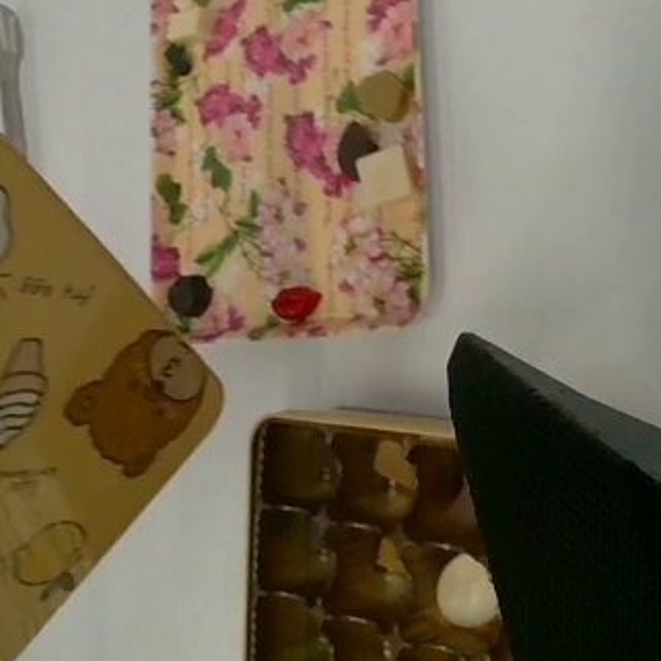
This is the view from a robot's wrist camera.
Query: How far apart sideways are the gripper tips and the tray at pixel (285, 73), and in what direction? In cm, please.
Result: 4.2 centimetres to the right.
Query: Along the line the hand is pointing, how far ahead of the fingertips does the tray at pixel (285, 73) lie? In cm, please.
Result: 31.7 centimetres.
